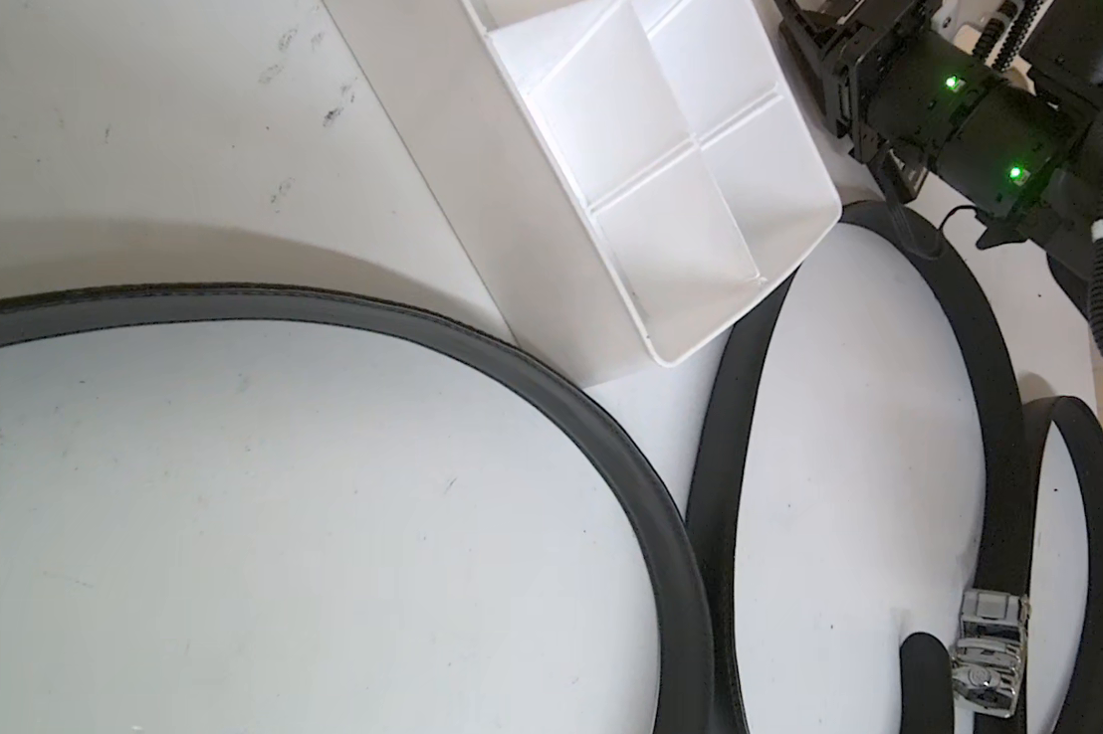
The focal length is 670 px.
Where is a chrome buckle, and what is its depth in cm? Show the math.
Pixel: (990, 651)
Edges: (984, 714), (994, 591)
Apparent size = √((994 - 984)² + (714 - 591)²) = 123 px
Physical size ≈ 8.0 cm
Depth = focal length × physical size / apparent size = 670 × 8.0 / 123 = 43.6 cm
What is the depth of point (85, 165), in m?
0.216
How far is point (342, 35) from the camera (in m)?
0.273
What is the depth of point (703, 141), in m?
0.343
